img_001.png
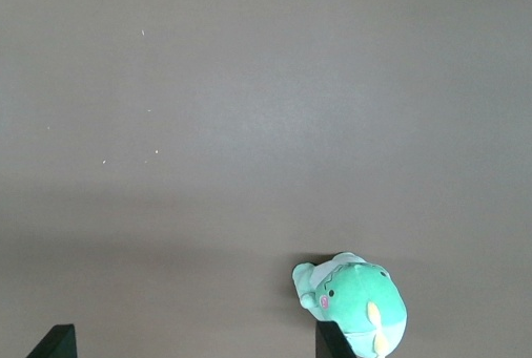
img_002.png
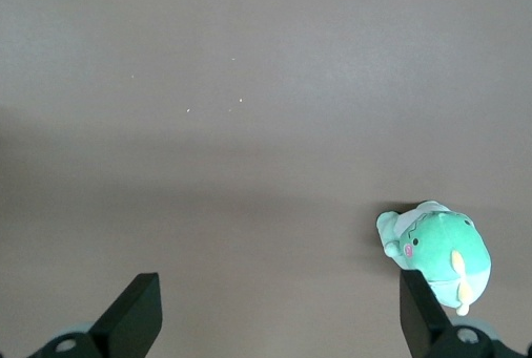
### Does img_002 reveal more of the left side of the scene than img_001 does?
yes

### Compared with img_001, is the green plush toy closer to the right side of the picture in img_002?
yes

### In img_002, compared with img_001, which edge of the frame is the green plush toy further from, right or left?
left

